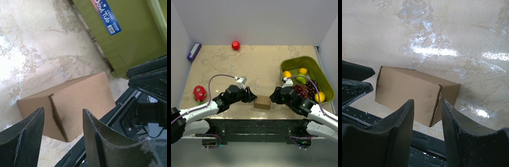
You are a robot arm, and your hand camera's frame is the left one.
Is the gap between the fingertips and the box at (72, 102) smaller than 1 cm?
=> No
